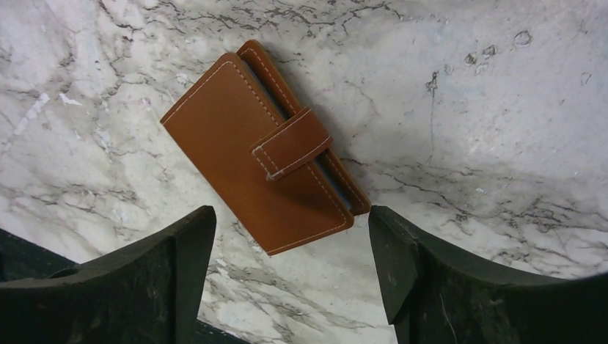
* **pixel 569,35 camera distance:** 11.7 cm
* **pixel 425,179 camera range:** 16.0 cm
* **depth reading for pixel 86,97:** 20.9 cm
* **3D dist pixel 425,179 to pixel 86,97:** 21.7 cm
